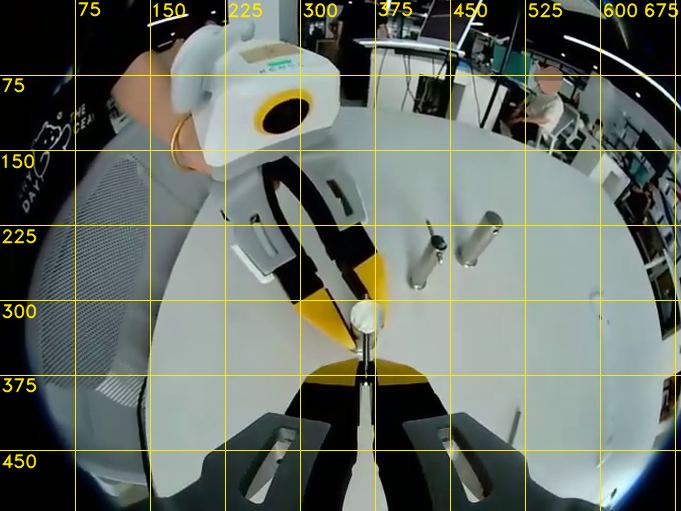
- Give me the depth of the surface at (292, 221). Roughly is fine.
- Estimated at 237 millimeters.
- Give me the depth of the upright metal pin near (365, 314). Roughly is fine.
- Approximately 121 millimeters.
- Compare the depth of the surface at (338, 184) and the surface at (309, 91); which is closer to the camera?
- Pretty sure it's the surface at (309, 91).
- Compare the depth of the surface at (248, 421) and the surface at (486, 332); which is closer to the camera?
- It's the surface at (248, 421).
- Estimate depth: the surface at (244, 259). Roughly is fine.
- Roughly 114 millimeters.
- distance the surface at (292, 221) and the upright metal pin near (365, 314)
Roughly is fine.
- Roughly 155 millimeters.
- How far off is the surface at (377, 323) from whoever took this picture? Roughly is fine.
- The surface at (377, 323) sits about 119 millimeters away.
